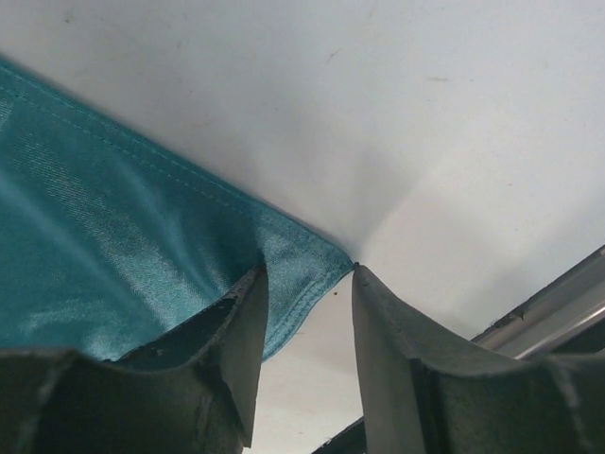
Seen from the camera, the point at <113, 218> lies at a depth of 13.2 cm.
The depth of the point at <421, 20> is 10.1 cm.
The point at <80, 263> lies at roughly 14.2 cm from the camera.
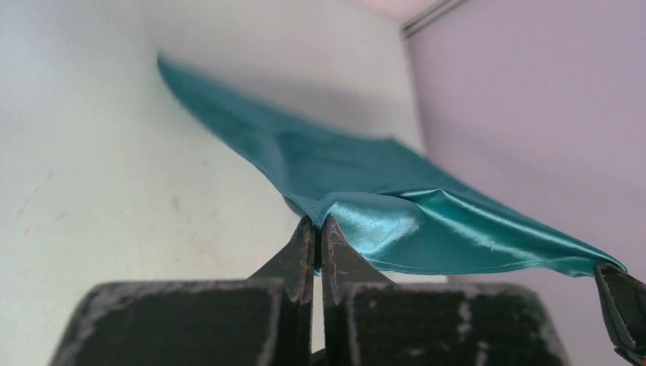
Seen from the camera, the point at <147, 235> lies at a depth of 42.1 cm.
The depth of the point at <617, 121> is 58.0 cm.
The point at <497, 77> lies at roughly 73.8 cm from the camera.
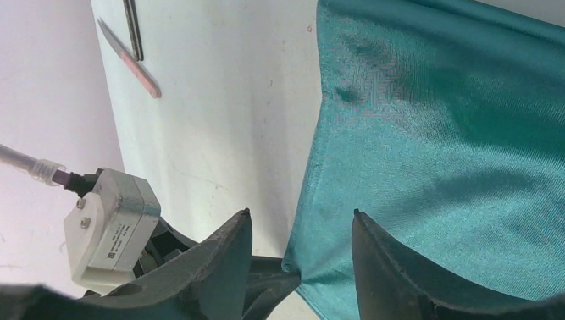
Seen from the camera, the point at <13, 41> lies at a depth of 62.2 cm.
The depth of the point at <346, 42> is 20.8 cm.
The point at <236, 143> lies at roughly 33.8 cm from the camera.
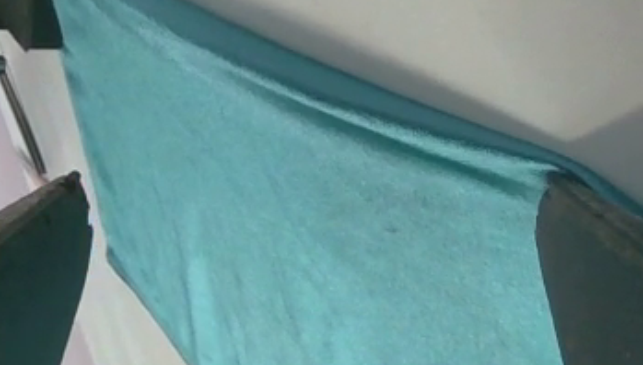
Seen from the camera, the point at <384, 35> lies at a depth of 18.5 cm.
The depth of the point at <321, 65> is 21.6 cm.
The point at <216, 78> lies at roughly 28.0 cm from the camera.
